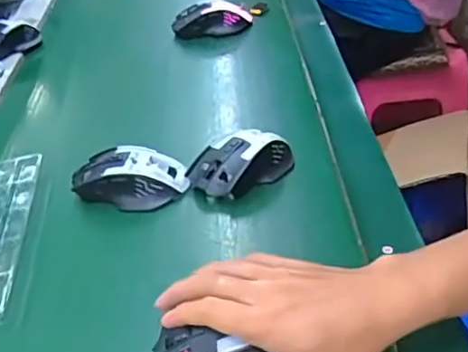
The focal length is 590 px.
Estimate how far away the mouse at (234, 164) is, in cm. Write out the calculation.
Opposite edges: (191, 186), (288, 143)
Physical size: about 10.5 cm
Apparent size = sqrt((288 - 191)^2 + (186 - 143)^2) = 106 px
Distance = focal length * physical size / apparent size = 590 * 10.5 / 106 = 58.4 cm
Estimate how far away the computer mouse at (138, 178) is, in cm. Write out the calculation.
Opposite edges: (82, 165), (186, 193)
Physical size: about 10.5 cm
Apparent size = sqrt((186 - 82)^2 + (193 - 165)^2) = 108 px
Distance = focal length * physical size / apparent size = 590 * 10.5 / 108 = 57.4 cm
